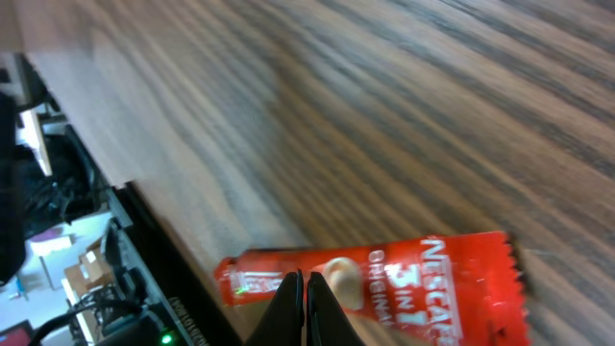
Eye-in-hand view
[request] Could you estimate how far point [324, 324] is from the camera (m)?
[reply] 0.062 meters.
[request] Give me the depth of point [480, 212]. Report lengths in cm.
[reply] That's 8.0 centimeters.
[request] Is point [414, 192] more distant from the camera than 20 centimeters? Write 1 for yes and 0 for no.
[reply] 0
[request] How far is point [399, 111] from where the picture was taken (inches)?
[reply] It's roughly 3.5 inches from the lens.
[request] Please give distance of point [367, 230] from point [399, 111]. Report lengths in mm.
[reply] Around 43 millimeters.
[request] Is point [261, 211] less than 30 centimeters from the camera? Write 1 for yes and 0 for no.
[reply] 1
